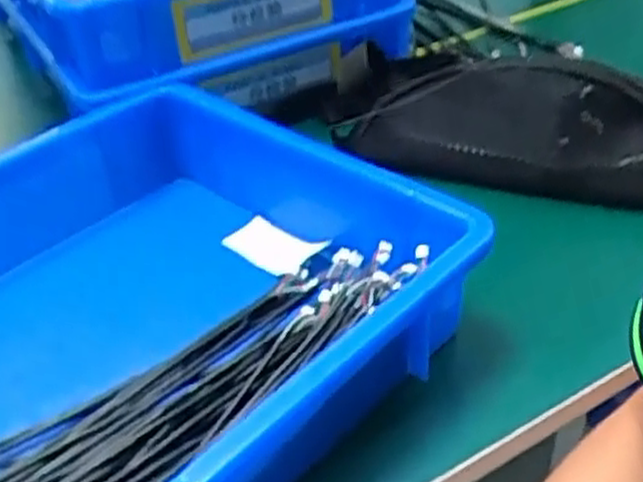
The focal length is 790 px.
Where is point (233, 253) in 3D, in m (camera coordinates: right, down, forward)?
(-0.059, 0.008, 0.532)

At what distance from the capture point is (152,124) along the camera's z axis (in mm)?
582

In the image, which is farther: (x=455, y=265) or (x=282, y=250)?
(x=282, y=250)

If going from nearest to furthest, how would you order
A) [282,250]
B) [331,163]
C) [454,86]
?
[331,163]
[282,250]
[454,86]

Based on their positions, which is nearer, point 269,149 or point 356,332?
point 356,332

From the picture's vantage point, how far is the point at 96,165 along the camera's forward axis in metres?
0.58

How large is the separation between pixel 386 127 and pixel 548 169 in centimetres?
12.1

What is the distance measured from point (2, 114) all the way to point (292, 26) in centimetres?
44.3

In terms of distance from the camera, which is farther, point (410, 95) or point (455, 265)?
point (410, 95)

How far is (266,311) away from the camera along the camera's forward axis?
1.500 feet

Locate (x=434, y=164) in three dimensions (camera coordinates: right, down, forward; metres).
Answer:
(0.083, -0.056, 0.582)

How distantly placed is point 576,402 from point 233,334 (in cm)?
19.0

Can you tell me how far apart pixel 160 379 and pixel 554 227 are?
0.27 meters

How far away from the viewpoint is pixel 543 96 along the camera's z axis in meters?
0.54

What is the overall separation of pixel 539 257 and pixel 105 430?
27.5 cm

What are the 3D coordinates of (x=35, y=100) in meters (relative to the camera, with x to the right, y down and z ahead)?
(-0.316, -0.156, 0.893)

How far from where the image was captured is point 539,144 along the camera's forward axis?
55.5cm

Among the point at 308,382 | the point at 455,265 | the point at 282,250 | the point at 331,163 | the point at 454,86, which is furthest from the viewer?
the point at 454,86

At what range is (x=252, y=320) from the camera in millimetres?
453

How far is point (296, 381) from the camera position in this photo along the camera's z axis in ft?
1.13

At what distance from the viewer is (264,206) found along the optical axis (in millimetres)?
549

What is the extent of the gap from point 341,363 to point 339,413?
37mm

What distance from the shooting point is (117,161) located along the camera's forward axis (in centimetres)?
58.7
